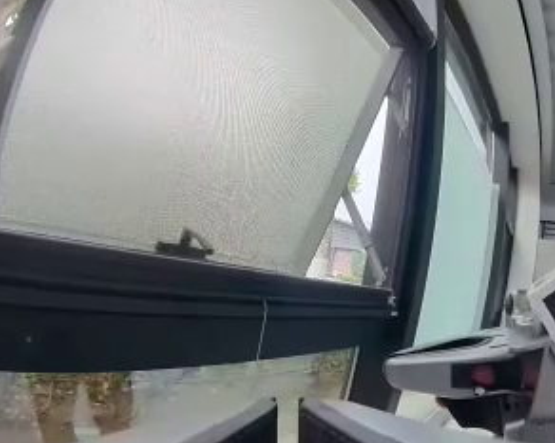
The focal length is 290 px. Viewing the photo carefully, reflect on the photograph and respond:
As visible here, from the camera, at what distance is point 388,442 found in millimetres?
62

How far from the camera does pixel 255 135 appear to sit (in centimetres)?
66.4

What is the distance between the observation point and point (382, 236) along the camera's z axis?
721 mm

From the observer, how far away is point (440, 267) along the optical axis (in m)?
1.131

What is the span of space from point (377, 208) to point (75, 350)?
73.2cm

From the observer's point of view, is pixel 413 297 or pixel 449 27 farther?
pixel 449 27

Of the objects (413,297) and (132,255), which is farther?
(413,297)

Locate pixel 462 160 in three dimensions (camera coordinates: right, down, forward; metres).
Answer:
(0.940, -0.335, 1.324)

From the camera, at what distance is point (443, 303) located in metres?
1.226

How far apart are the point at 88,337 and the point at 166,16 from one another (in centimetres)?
54.3

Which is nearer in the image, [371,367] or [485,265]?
[371,367]

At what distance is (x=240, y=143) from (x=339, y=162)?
13.06 inches

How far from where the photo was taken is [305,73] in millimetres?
682

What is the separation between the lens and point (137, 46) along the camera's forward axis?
46.2 centimetres

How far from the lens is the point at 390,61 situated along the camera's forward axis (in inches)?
31.51

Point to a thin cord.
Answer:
(263, 329)

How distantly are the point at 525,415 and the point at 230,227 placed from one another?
646 mm

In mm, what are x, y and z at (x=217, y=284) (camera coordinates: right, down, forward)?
(-70, 72, 326)

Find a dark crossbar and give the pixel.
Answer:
[118,293]
